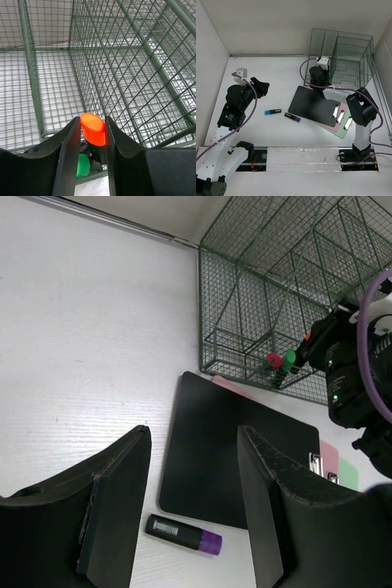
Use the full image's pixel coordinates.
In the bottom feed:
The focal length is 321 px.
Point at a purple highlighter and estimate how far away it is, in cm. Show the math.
Location: (183, 532)
Edge pixels: (180, 544), (187, 524)
Span in the image = sqrt((187 - 180)**2 + (544 - 524)**2) = 21 px
Physical span ~ 2.5 cm
Distance from the camera = focal length * physical span / span in the image = 321 * 2.5 / 21 = 38.2 cm
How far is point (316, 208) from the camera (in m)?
0.610
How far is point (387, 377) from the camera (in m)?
0.306
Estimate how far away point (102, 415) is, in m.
0.419
